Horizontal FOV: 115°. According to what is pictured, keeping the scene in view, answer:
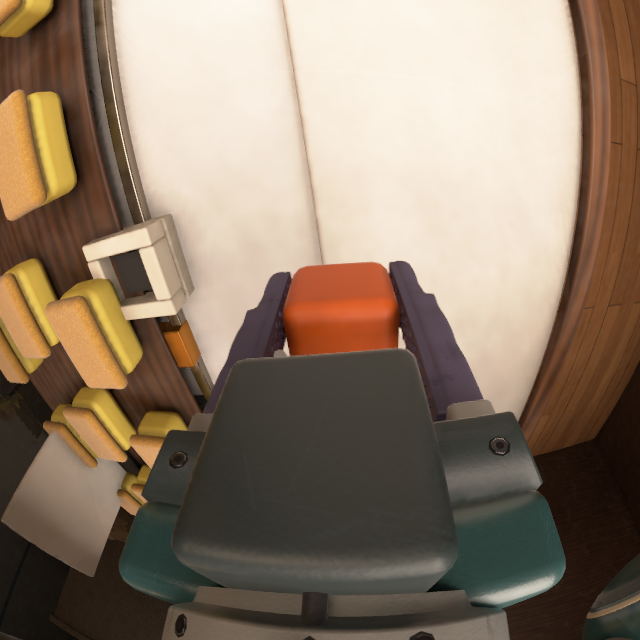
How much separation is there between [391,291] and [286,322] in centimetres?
4.7

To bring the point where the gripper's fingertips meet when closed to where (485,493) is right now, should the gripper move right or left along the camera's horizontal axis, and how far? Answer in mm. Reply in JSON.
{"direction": "right", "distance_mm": 18}

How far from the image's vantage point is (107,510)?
48.0 centimetres

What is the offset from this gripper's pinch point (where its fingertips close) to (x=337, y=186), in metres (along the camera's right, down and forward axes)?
(0.006, -0.107, 0.119)

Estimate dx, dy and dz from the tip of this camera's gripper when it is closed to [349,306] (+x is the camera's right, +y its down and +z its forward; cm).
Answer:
(0.1, 1.6, -4.1)

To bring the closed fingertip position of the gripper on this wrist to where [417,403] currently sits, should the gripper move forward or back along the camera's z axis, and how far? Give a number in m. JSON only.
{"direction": "back", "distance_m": 0.127}

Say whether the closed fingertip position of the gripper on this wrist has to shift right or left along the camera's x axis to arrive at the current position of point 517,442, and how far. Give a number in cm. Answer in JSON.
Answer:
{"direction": "right", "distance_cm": 2.9}

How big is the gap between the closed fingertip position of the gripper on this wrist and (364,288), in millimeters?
35

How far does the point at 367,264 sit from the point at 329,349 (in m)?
0.049

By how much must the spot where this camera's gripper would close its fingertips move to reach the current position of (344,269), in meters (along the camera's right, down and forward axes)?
(0.001, -0.003, -0.015)

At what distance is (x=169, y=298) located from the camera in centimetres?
31.3

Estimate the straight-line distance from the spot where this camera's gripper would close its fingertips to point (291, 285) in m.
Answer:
0.030

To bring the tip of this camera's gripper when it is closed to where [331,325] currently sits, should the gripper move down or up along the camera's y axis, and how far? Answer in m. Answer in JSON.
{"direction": "down", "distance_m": 0.023}

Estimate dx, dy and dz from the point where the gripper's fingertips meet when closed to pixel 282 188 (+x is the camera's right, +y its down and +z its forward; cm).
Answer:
(-4.9, -11.3, 13.6)

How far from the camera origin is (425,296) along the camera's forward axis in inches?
4.87

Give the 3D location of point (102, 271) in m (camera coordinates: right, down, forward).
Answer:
(-0.246, -0.055, 0.299)

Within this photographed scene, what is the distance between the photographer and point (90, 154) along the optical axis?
9.59 inches

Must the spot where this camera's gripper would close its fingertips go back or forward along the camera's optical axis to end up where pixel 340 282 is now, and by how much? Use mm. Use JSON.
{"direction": "back", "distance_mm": 27}

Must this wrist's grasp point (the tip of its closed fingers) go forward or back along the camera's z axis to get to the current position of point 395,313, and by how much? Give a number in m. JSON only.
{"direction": "back", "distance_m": 0.041}

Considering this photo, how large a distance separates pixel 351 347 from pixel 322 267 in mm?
46
